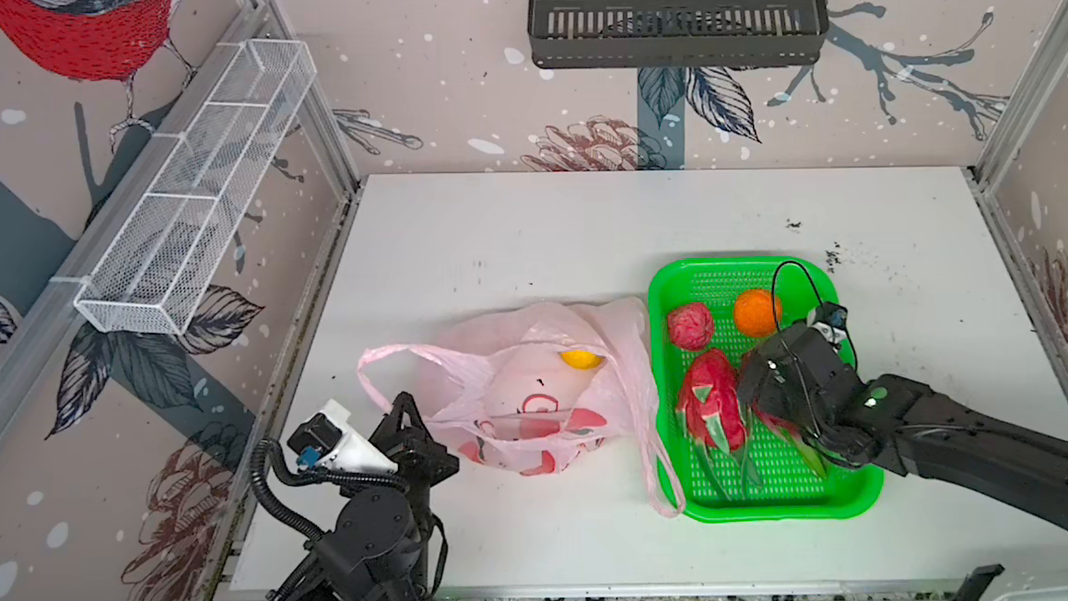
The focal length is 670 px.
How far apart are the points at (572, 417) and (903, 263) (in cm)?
62.0
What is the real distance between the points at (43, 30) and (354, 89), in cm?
49.5
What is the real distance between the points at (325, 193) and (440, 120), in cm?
27.2
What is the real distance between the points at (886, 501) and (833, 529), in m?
0.092
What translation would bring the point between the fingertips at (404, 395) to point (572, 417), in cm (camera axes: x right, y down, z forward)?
17.0, 5.8, 12.9
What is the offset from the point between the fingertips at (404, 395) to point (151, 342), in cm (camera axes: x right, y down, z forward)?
-32.1, -4.7, 6.5
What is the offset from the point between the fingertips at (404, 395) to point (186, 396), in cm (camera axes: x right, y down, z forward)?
-31.9, 3.1, 12.3
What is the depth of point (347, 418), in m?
0.623
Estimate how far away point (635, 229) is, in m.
1.189
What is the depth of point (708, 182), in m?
1.269
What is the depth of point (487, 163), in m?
1.271
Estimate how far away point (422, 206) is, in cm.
122.9
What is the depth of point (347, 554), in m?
0.512
